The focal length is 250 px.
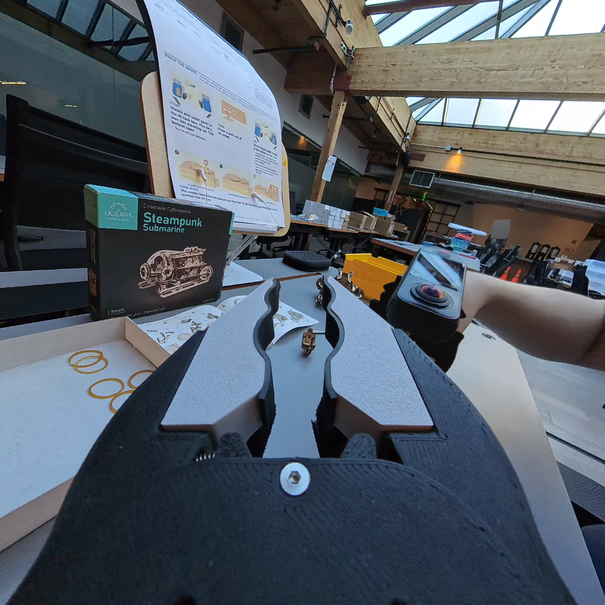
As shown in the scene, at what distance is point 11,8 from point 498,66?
5367mm

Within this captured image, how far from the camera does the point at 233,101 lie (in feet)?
1.614

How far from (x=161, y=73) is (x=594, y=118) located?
7.814m

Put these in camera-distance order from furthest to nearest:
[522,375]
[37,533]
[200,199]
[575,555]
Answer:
[522,375] > [200,199] > [575,555] > [37,533]

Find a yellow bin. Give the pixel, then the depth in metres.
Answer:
(373, 271), 0.709 metres

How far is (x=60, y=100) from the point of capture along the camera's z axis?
9.179 feet

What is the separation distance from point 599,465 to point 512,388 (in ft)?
5.952

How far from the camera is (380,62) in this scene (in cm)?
386.2

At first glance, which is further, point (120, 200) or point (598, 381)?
point (598, 381)

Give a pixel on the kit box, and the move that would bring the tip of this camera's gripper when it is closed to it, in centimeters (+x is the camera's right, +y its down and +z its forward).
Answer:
(157, 252), offset (-20.0, -5.5, 19.9)

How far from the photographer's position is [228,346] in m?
0.088

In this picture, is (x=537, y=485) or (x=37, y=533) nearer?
(x=37, y=533)

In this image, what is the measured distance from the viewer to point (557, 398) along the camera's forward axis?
2.105 m

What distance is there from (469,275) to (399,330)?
254 millimetres

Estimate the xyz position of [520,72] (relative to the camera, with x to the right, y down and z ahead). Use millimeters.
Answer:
(2668, -2826, 3112)

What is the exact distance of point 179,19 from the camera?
0.434m

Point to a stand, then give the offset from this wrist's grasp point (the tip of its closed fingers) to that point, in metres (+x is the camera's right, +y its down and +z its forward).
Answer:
[154,139], offset (-0.225, -0.235, 0.234)

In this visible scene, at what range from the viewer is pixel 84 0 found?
2.741m

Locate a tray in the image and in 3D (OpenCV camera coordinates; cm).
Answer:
(65, 425), at (-19.5, 10.2, 20.9)

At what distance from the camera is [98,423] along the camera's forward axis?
8.57 inches

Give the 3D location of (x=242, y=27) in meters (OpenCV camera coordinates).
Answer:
(-0.905, -4.120, 3.808)
